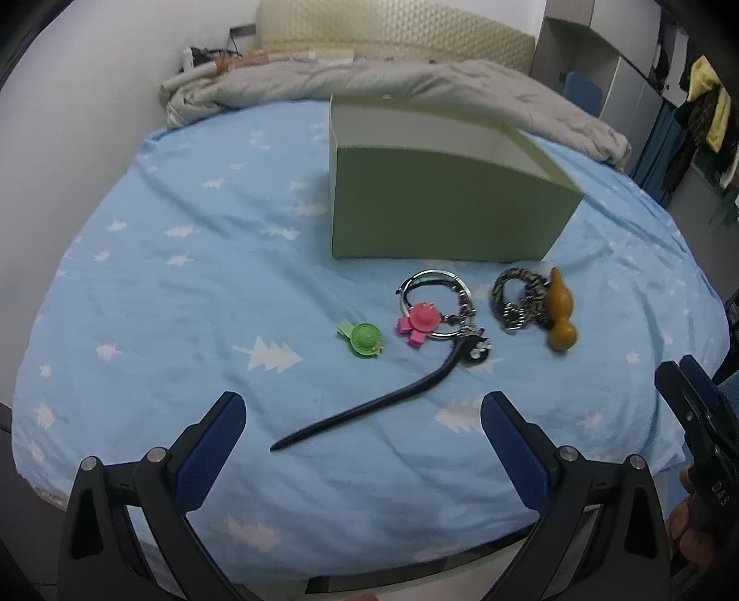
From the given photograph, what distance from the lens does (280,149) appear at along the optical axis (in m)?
0.392

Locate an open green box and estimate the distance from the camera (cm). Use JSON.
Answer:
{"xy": [443, 203], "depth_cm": 21.4}

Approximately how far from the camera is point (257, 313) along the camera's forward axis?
0.217 meters

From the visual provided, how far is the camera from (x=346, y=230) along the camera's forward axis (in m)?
0.229

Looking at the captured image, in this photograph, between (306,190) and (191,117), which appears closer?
(306,190)

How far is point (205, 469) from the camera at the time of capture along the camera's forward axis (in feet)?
0.233

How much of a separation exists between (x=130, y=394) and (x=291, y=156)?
1.225 ft

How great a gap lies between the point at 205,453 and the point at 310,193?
30.8 centimetres

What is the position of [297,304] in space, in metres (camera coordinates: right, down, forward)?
(-0.053, -0.005, 0.227)

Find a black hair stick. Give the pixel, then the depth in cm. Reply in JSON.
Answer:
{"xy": [381, 402], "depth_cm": 18.1}

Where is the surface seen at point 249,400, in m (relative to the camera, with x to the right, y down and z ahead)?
(-0.077, 0.060, 0.174)

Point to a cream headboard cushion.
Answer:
(392,27)

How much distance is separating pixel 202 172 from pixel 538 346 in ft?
1.607

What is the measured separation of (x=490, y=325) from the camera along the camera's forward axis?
22.7 cm

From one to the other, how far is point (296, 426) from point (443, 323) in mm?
138

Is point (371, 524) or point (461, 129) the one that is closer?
point (371, 524)

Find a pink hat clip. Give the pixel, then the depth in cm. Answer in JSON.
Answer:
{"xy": [418, 321], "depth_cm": 21.7}

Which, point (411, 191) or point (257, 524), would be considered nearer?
point (257, 524)

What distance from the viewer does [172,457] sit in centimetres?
6.1

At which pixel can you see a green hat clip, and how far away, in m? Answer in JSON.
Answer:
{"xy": [364, 338], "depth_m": 0.209}

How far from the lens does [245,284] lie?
23.4 centimetres

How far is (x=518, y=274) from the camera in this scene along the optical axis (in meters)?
0.228

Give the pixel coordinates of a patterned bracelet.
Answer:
(514, 295)
